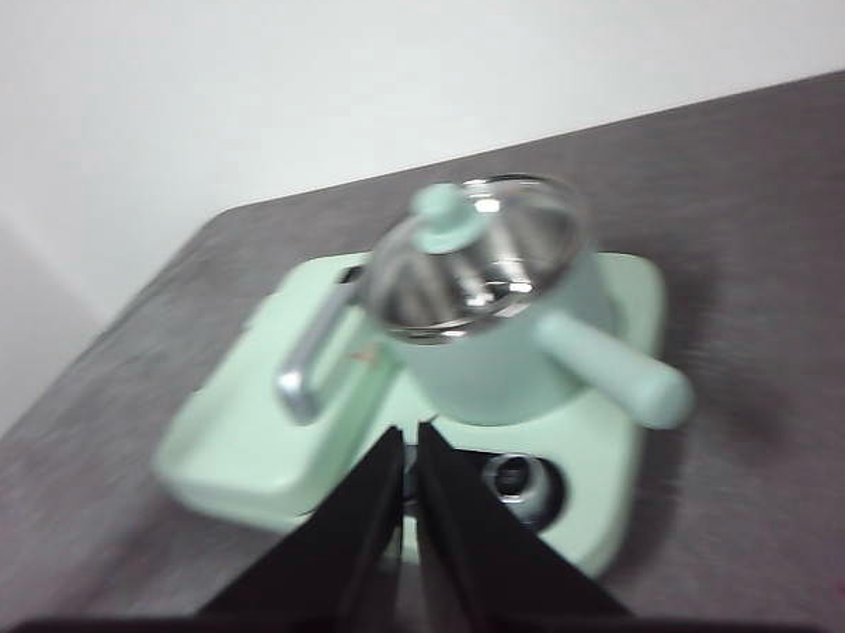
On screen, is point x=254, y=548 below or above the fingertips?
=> Below
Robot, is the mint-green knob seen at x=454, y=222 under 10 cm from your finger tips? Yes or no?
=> No
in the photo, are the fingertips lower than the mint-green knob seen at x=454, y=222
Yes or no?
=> Yes
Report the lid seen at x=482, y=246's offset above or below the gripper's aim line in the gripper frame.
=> Down by 4.5 cm
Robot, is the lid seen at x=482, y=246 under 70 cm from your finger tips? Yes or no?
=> Yes
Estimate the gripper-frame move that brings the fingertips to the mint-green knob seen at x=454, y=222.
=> Right by 2.9 cm, down by 2.8 cm, forward by 27.7 cm
